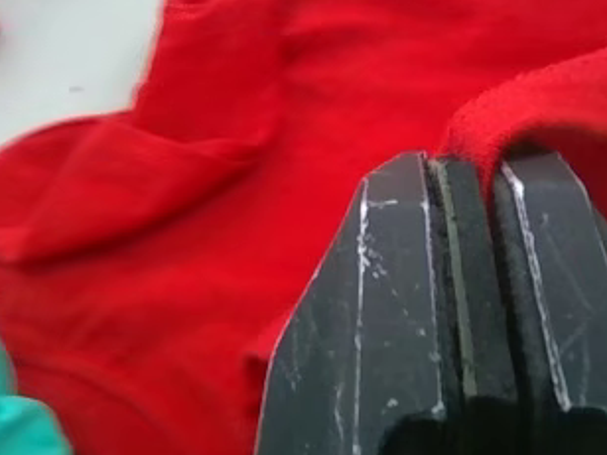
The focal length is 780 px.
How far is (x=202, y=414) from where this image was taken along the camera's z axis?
0.19 m

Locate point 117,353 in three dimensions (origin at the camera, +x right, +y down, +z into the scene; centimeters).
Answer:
(-4.7, 3.2, 21.1)

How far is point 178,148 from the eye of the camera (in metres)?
0.24

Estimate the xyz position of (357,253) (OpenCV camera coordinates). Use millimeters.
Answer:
(5, 2, 68)

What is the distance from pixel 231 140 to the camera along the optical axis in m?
0.25

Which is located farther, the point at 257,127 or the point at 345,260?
the point at 257,127

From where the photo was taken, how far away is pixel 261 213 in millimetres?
228

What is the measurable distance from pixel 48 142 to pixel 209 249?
82mm

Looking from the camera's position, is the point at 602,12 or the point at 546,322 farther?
the point at 602,12

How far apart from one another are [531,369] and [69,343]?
0.589 feet

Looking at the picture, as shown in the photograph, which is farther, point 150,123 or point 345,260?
point 150,123

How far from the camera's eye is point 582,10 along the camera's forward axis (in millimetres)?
218

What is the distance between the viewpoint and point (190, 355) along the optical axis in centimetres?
20.1

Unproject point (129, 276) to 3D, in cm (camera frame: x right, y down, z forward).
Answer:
(-4.9, 1.3, 22.9)

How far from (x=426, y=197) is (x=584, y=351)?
21mm

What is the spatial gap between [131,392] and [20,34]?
27.5 cm

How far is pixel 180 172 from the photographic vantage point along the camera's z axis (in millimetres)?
240

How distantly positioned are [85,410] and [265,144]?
92 mm

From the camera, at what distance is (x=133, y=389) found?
20.1 cm

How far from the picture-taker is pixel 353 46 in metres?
0.26

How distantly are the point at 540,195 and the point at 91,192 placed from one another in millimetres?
195
